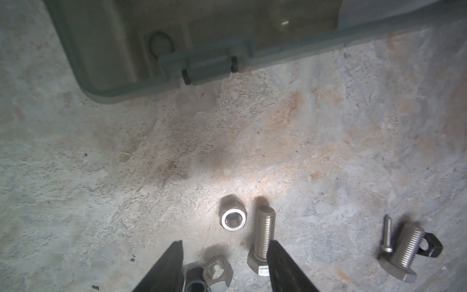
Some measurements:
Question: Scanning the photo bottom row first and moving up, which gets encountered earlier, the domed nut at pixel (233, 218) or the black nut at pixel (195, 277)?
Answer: the black nut

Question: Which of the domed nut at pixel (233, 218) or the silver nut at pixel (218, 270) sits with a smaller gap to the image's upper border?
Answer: the domed nut

